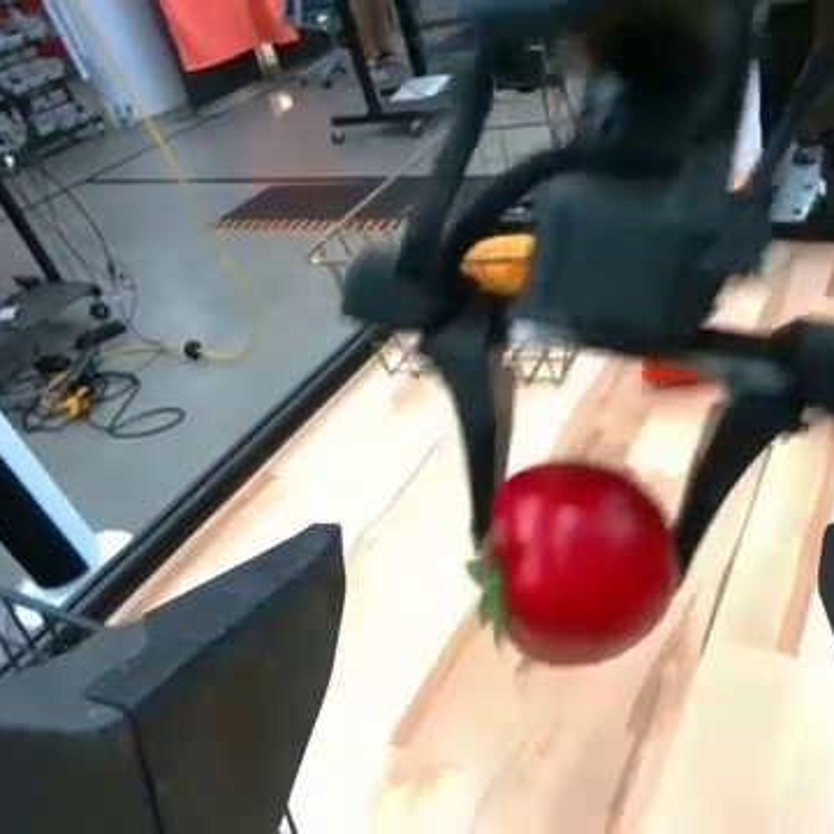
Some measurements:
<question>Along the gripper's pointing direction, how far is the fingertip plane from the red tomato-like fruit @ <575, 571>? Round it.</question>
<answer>11 centimeters</answer>
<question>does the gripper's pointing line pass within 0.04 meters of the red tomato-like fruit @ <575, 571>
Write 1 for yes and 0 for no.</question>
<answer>0</answer>
